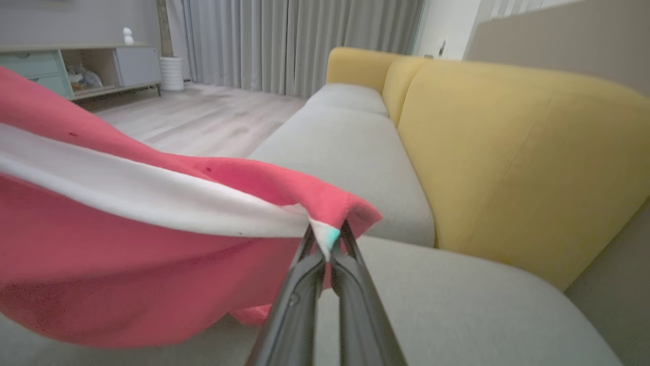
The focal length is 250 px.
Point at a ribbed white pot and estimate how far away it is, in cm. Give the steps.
Position in the image: (172, 84)
Edge pixels: (171, 57), (172, 90)
Apparent size = √((172 - 171)² + (90 - 57)²) = 33 px
Actual size ≈ 35.3 cm
Distance = focal length × actual size / apparent size = 250 × 35.3 / 33 = 267.4 cm
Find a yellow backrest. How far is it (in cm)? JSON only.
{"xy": [526, 138], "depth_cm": 43.0}
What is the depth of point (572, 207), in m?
0.45
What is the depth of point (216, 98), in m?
2.86
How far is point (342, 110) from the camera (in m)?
1.37
